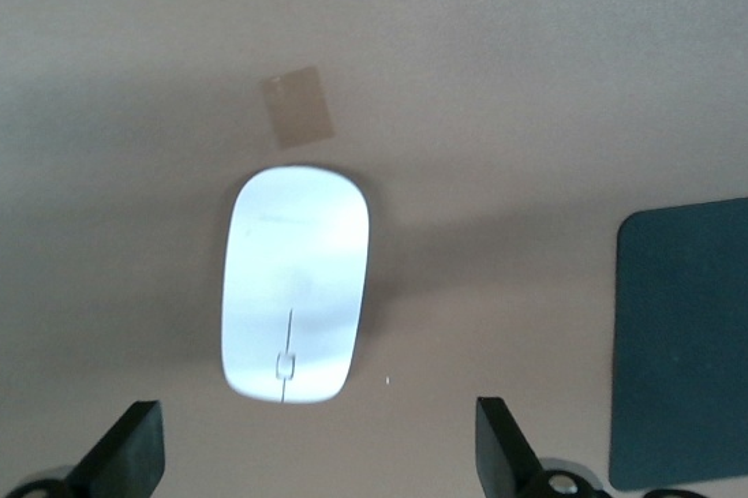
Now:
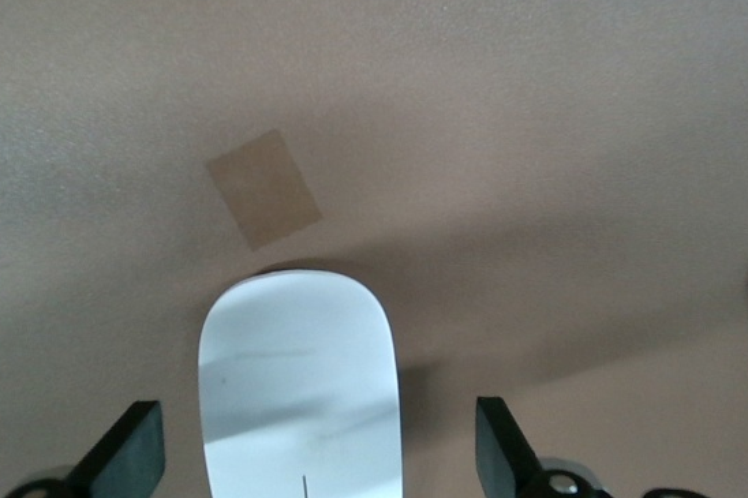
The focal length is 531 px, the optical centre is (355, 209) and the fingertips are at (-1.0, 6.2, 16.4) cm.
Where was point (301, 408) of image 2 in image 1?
[299, 262]
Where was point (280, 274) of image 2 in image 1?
[298, 168]
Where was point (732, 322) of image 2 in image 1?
[599, 262]
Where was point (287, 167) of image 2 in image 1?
[317, 94]
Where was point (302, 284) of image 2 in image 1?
[313, 177]
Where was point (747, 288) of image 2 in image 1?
[614, 240]
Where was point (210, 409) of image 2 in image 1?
[234, 253]
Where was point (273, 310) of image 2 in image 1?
[290, 191]
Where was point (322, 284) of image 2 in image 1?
[327, 180]
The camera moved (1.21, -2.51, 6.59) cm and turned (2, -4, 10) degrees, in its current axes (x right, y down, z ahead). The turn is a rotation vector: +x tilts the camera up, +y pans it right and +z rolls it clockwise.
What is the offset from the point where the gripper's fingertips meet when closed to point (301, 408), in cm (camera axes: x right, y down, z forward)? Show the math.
Same point in image 1: (299, 262)
Lens distortion: small
With the camera's turn undone = (299, 262) rotated by (-2, 4, -10) degrees = (348, 286)
Parallax in y = 286 - 408 = -122 px
Pixels from centre = 286 - 209 = 77 px
Depth = (focal length * move down - pixels from centre * move ahead) / parallax = (531 * (-2.51) - 77 * 6.59) / (-122) = (-1332.81 - 507.43) / (-122) = -1840.24 / (-122) = 15.1 cm
Right of the camera = (x - centre x) * depth / focal length = (301 - 355) * 15.1 / 531 = -1.5 cm
Down from the camera = (y - centre y) * depth / focal length = (408 - 209) * 15.1 / 531 = 5.7 cm
From the fingertips = (right, down, depth) - fingertips = (-1.5, 5.7, 15.1) - (-1.0, 6.2, 16.4) = (-0.5, -0.5, -1.3) cm
Is that point where the fingertips would close? yes
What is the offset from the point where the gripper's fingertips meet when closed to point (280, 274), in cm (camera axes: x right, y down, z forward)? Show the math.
Same point in image 1: (298, 168)
Lens distortion: small
With the camera's turn undone = (298, 168) rotated by (-2, 4, -10) degrees = (331, 194)
Parallax in y = 194 - 274 = -80 px
Pixels from centre = 194 - 209 = -15 px
Depth = (focal length * move down - pixels from centre * move ahead) / parallax = (531 * (-2.51) - (-15) * 6.59) / (-80) = (-1332.81 - (-98.85)) / (-80) = -1233.96 / (-80) = 15.4 cm
Right of the camera = (x - centre x) * depth / focal length = (280 - 355) * 15.4 / 531 = -2.2 cm
Down from the camera = (y - centre y) * depth / focal length = (274 - 209) * 15.4 / 531 = 1.9 cm
From the fingertips = (right, down, depth) - fingertips = (-2.2, 1.9, 15.4) - (-1.0, 6.2, 16.4) = (-1.2, -4.3, -1.0) cm
Is that point where the fingertips would close? no
